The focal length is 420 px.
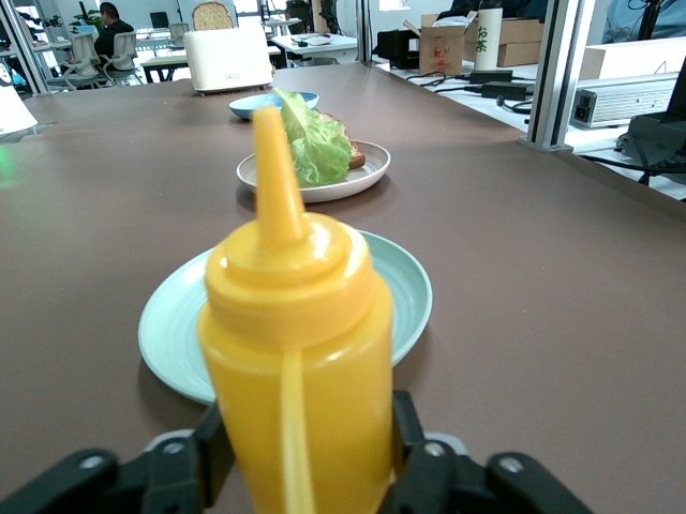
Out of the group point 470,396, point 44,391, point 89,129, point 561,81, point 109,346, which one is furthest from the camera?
point 89,129

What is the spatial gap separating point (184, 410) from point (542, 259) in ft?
0.98

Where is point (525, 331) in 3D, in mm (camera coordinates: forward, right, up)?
(279, 122, -49)

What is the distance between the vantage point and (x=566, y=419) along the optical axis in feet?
0.72

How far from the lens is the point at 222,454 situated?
134 millimetres

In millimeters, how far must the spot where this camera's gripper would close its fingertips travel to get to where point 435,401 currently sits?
97

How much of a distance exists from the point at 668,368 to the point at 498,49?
1.31 m

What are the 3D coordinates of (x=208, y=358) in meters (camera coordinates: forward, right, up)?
(0.089, -0.029, -0.021)

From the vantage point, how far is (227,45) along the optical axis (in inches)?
46.27

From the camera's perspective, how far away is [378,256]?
34.2cm

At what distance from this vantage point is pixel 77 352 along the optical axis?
0.948ft

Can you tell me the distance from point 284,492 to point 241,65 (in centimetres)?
131.8

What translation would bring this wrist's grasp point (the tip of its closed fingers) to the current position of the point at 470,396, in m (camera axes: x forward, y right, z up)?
(0.072, 0.082, -0.019)

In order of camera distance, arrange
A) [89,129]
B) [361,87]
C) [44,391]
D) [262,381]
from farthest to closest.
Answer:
[361,87] → [89,129] → [44,391] → [262,381]

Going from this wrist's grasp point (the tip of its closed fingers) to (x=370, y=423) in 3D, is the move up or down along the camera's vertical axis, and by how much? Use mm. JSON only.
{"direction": "up", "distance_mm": 20}

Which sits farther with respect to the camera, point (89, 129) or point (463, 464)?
point (89, 129)

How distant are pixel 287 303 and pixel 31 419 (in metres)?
0.25

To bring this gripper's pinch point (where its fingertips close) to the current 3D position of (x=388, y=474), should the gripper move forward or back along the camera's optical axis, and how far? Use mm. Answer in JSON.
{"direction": "back", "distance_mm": 35}

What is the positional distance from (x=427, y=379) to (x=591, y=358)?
0.10 metres

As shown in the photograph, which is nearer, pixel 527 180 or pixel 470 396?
pixel 470 396

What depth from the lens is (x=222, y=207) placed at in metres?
0.49

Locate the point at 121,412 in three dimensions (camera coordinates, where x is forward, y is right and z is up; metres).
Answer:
(0.242, -0.132, -0.091)

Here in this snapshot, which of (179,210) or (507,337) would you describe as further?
(179,210)

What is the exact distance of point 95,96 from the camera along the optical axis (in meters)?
1.33

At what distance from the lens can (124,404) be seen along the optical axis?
0.811ft

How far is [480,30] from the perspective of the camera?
118.4cm

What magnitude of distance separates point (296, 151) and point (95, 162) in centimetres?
39.7
